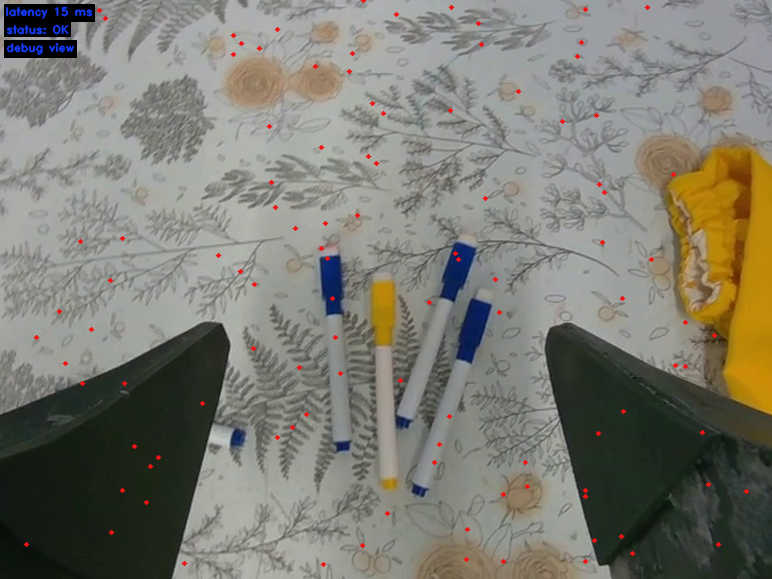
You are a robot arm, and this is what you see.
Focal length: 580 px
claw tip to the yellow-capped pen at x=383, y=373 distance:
6.3 inches.
